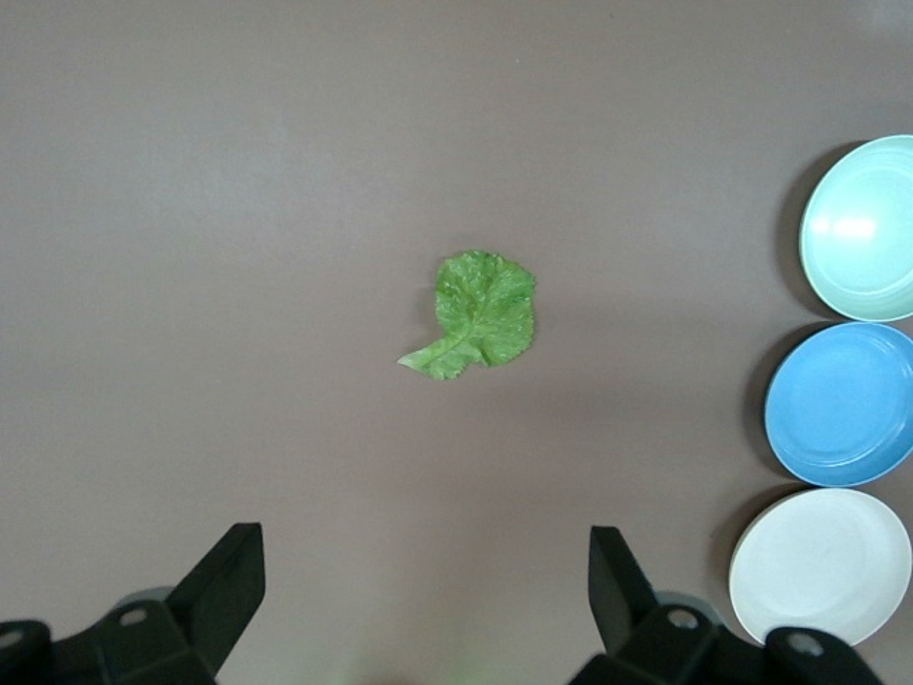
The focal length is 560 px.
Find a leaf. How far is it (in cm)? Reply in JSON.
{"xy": [482, 293], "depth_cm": 60.1}
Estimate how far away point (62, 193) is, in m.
0.58
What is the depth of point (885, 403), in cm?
64.8
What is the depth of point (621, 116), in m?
0.59
